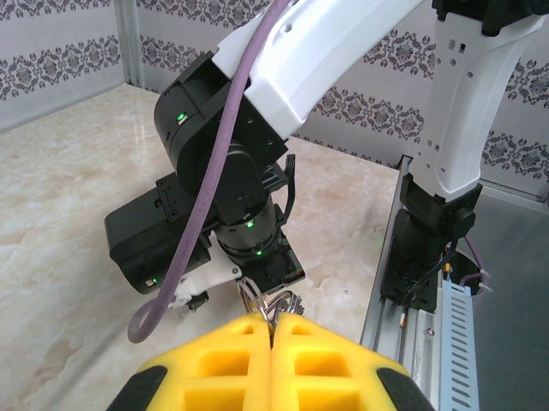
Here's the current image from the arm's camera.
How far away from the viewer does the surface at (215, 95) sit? The surface at (215, 95) lies at roughly 19.4 centimeters from the camera.
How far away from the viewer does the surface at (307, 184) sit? The surface at (307, 184) lies at roughly 61.8 centimeters from the camera.
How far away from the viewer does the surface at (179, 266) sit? The surface at (179, 266) lies at roughly 18.5 centimeters from the camera.
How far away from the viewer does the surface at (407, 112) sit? The surface at (407, 112) lies at roughly 69.6 centimeters from the camera.
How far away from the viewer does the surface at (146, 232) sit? The surface at (146, 232) lies at roughly 22.9 centimeters from the camera.
